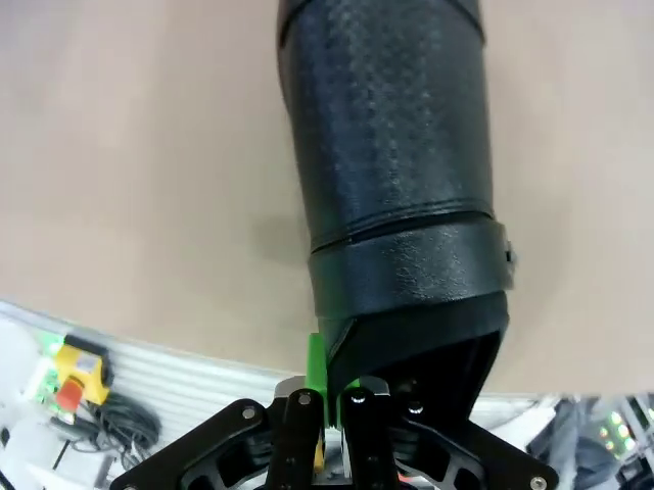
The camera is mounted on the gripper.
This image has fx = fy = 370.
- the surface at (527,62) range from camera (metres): 0.16
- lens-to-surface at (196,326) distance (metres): 0.26
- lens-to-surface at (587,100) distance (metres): 0.17
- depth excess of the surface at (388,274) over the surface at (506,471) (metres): 0.03
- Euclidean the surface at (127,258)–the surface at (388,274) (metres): 0.20
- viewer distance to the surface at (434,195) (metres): 0.10
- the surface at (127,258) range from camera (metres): 0.23
